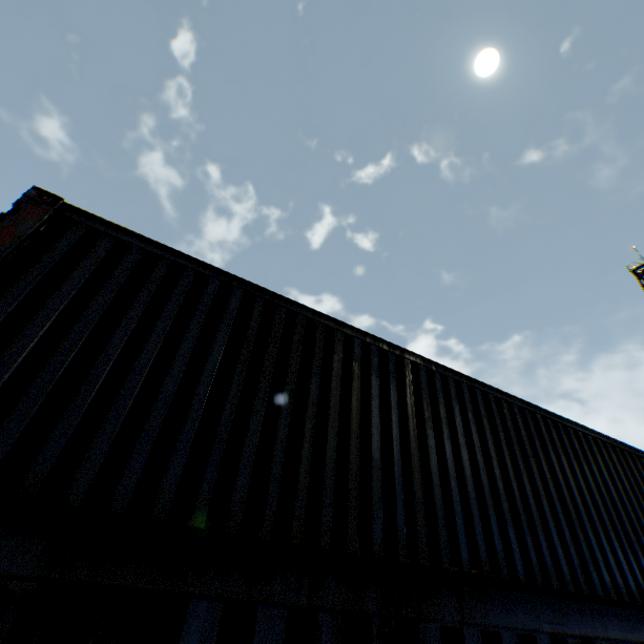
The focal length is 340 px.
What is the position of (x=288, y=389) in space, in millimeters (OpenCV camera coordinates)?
(-377, 770, 3814)

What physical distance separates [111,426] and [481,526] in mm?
4254

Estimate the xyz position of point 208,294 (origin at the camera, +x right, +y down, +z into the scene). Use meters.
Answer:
(-1.34, -0.32, 4.01)

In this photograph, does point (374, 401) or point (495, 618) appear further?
point (374, 401)

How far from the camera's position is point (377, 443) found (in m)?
3.99

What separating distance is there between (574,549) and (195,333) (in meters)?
5.81

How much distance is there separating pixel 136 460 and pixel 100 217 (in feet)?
9.01

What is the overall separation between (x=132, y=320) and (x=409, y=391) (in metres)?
3.56

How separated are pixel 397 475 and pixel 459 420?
1587 millimetres

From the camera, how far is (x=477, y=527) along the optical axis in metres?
4.01

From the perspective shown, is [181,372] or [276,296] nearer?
[181,372]

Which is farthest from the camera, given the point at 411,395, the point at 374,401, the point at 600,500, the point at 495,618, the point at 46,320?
the point at 600,500

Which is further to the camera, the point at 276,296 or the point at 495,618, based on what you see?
the point at 276,296

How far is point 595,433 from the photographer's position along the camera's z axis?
664cm

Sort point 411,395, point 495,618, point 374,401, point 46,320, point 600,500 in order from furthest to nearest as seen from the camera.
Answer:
point 600,500, point 411,395, point 374,401, point 46,320, point 495,618

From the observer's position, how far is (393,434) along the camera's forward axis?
4179mm

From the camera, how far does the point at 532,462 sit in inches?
205

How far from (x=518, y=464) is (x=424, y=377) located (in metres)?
1.92

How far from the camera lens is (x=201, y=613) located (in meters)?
1.35

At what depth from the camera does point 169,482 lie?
277 cm

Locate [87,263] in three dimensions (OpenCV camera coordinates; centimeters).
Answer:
(-241, -60, 350)

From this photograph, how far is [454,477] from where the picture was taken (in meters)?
4.27

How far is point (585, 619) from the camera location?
7.29ft
